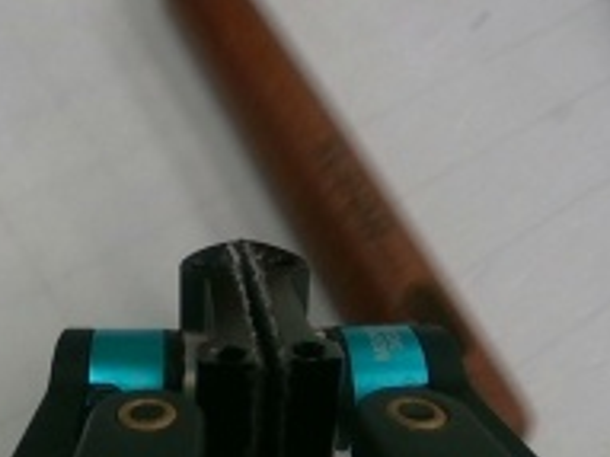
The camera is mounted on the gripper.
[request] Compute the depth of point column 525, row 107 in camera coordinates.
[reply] 6.3 inches.
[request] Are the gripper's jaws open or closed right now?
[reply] closed, or nearly so
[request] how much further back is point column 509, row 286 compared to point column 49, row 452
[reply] 2.5 inches.
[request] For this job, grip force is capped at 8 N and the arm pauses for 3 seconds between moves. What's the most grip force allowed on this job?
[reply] The grip force is capped at 8 N.
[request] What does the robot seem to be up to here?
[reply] possibly reaching for a wooden object
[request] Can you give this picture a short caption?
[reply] Black gripper above a brown wooden handle
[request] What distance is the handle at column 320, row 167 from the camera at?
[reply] 5.2 inches.
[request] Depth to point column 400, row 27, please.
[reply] 6.6 inches.
